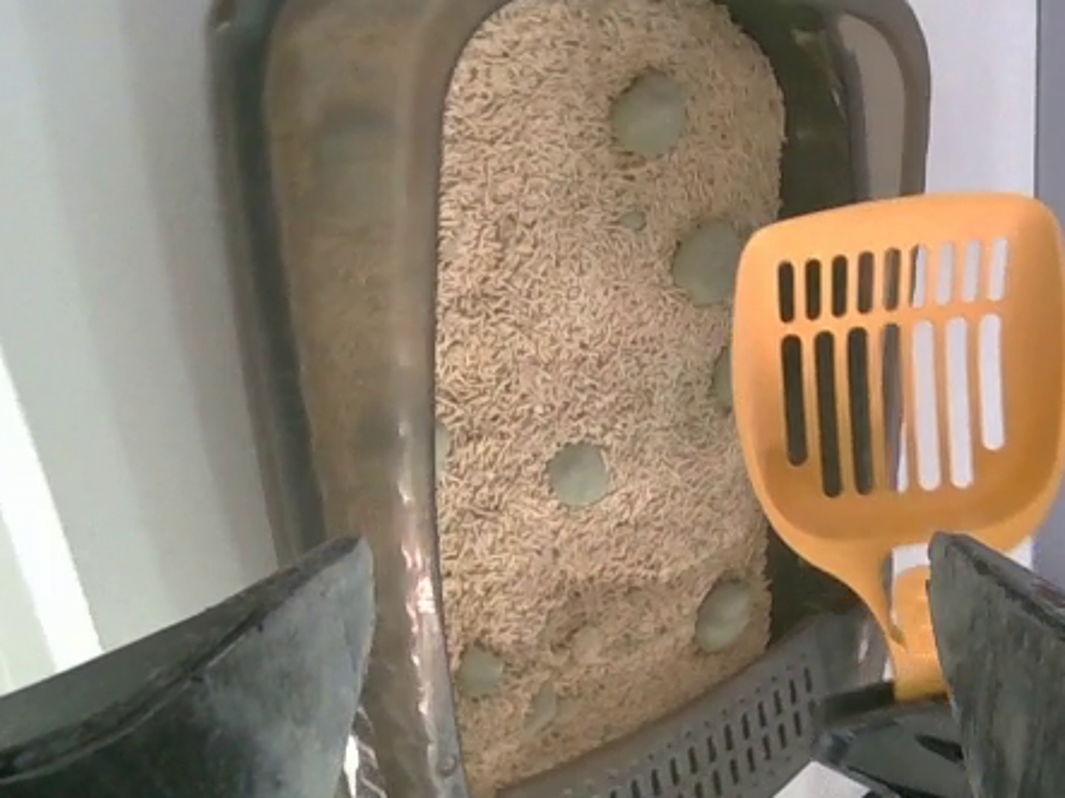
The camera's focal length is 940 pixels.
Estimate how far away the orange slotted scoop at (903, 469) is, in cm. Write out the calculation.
Real size ≈ 15.8 cm
Endpoints: (903, 200), (903, 698)
Size in pixels = 698 - 200 = 498 px
Distance from the camera = focal length · real size / size in pixels = 940 · 15.8 / 498 = 29.8 cm
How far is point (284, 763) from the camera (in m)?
0.113
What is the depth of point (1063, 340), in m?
0.278
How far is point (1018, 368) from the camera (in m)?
0.289
